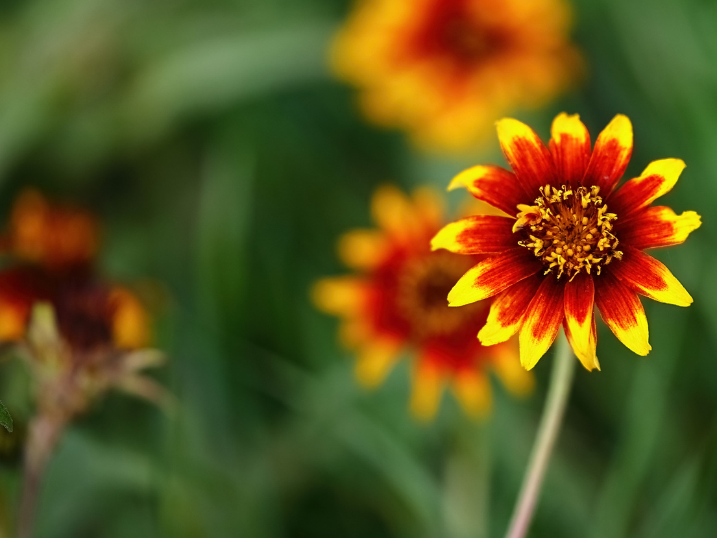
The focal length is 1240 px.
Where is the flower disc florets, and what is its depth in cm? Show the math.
Location: (568, 230)
Edge pixels: (520, 204), (621, 257)
Size in pixels = sqrt((621 - 520)^2 + (257 - 204)^2) = 114 px
Actual size ≈ 1.6 cm
Distance from the camera = focal length * actual size / size in pixels = 1240 * 1.6 / 114 = 17.4 cm
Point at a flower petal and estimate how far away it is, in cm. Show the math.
Location: (541, 321)
Edge pixels: (525, 368), (555, 278)
Size in pixels = sqrt((555 - 525)^2 + (368 - 278)^2) = 95 px
Actual size ≈ 1.3 cm
Distance from the camera = focal length * actual size / size in pixels = 1240 * 1.3 / 95 = 17.0 cm
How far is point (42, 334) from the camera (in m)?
0.20
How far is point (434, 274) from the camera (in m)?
0.25
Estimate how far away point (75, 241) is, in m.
0.24
